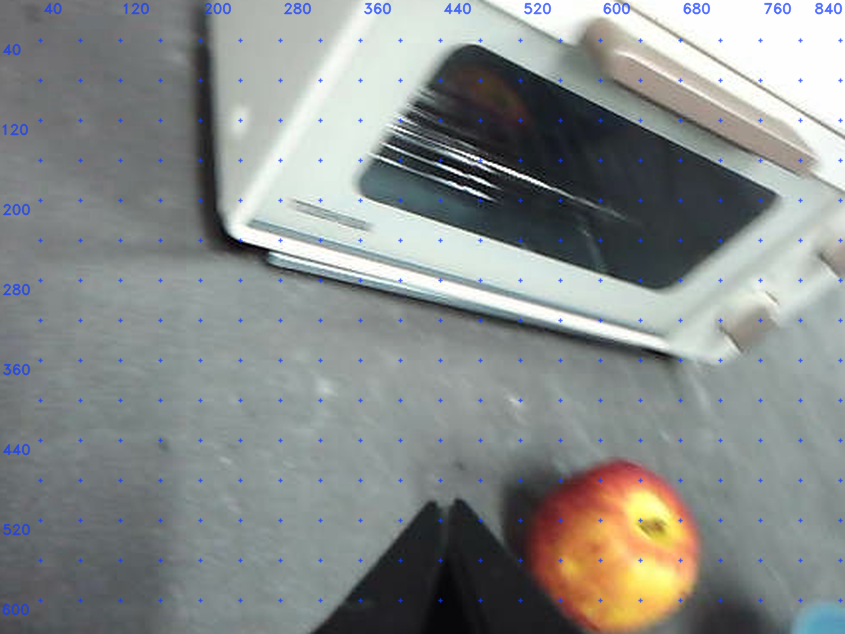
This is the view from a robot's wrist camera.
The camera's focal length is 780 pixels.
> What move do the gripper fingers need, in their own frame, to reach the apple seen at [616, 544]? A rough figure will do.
7 centimetres right, 13 centimetres down, 18 centimetres forward.
